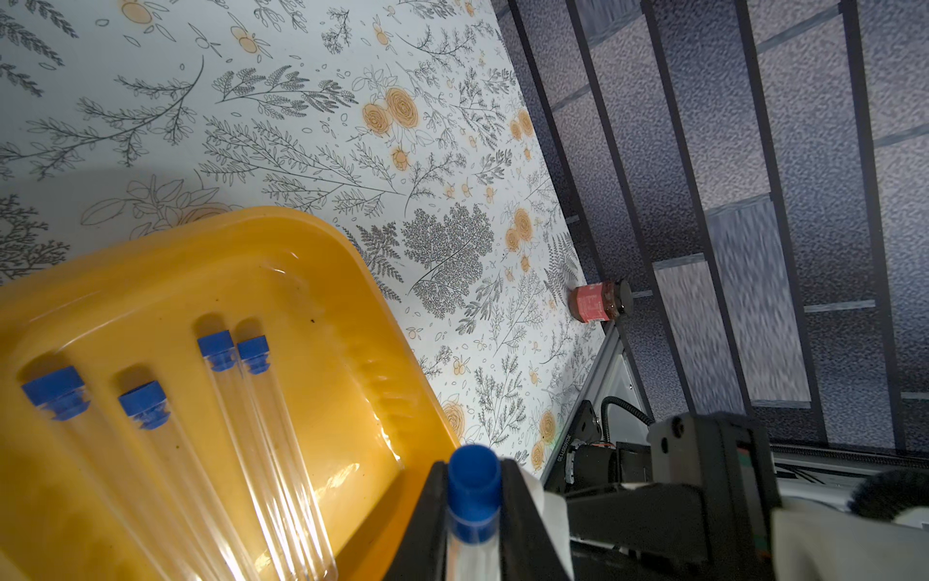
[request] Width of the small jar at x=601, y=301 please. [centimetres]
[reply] I'd estimate 5.4 cm.
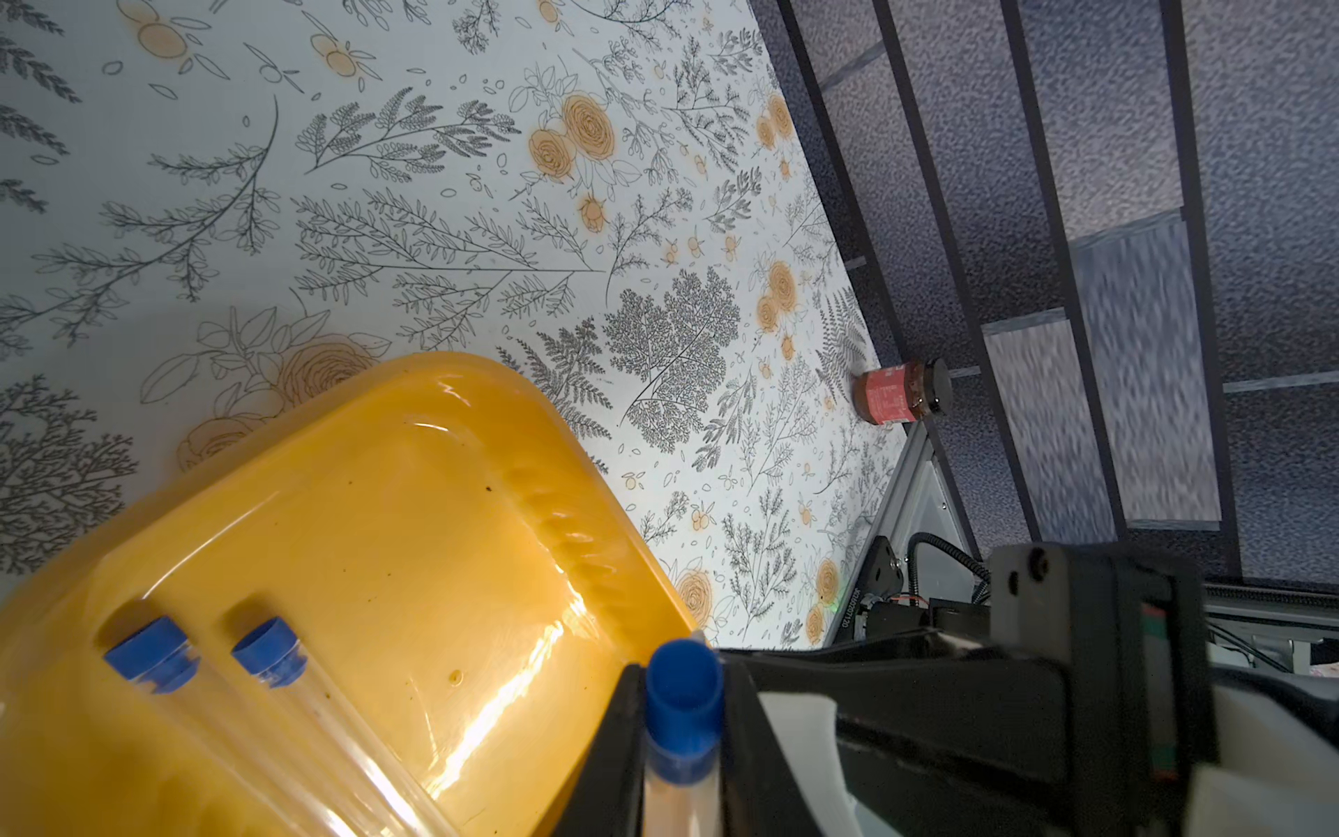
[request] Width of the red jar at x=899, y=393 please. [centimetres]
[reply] I'd estimate 5.4 cm.
